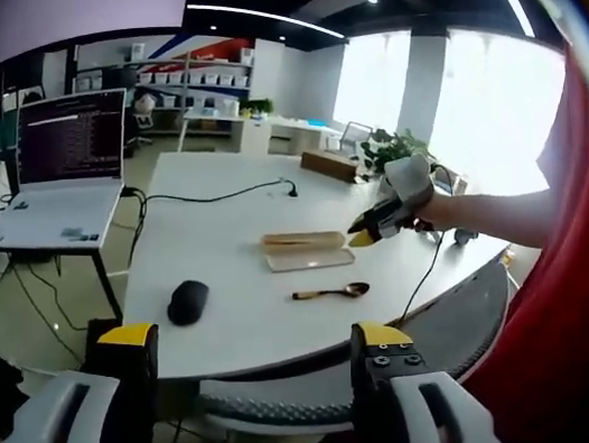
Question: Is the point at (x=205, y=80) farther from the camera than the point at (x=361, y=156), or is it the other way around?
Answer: point at (x=205, y=80)

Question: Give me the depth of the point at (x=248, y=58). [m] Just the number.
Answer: 4.44

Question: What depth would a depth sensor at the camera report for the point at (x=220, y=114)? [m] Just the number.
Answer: 3.02

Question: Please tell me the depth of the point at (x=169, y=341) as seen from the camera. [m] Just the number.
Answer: 0.31

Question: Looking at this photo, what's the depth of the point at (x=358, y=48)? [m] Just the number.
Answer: 3.44

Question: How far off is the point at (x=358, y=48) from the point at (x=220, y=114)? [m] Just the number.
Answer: 2.89

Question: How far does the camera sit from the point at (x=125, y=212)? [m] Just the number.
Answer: 1.97

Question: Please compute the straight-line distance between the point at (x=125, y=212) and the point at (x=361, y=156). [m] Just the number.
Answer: 2.22

